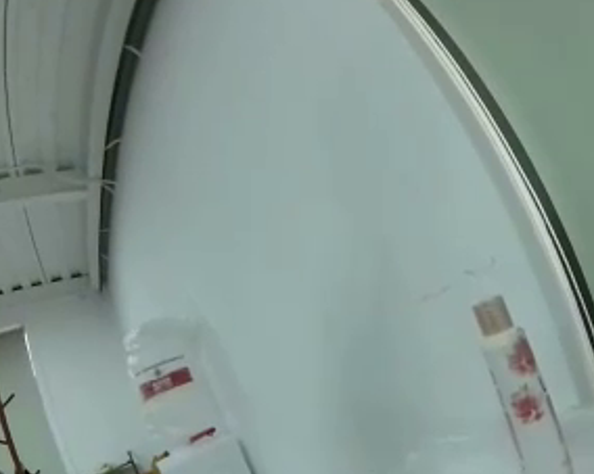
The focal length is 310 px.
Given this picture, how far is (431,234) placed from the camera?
0.389m

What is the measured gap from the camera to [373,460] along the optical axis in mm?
475

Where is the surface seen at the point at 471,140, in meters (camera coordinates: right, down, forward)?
(0.197, -0.123, 0.345)

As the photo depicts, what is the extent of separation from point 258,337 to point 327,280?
0.315m

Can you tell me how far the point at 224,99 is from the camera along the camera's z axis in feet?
2.740

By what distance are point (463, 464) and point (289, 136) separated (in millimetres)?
622

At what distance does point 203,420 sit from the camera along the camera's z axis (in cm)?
99.1

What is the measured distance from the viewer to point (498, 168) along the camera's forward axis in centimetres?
36.1

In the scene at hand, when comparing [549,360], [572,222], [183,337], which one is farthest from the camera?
[183,337]

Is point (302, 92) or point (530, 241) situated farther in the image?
point (302, 92)

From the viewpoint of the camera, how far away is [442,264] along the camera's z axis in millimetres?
376

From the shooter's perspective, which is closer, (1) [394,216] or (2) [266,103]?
(1) [394,216]

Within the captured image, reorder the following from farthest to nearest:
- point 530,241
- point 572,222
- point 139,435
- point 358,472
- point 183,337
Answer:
1. point 139,435
2. point 183,337
3. point 358,472
4. point 572,222
5. point 530,241

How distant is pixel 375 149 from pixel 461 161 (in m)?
0.137

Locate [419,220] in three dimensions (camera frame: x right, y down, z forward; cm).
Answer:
(15.9, -2.7, 40.4)

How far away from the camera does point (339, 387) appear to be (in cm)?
54.1

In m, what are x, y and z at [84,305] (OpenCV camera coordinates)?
(-2.528, 0.663, 3.476)

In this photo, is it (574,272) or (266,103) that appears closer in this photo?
(574,272)

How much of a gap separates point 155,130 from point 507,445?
1537 millimetres

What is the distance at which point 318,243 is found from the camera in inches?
22.43

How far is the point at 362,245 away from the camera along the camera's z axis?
1.595ft

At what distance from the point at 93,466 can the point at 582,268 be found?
414.2cm

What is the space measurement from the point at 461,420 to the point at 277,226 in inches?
19.66
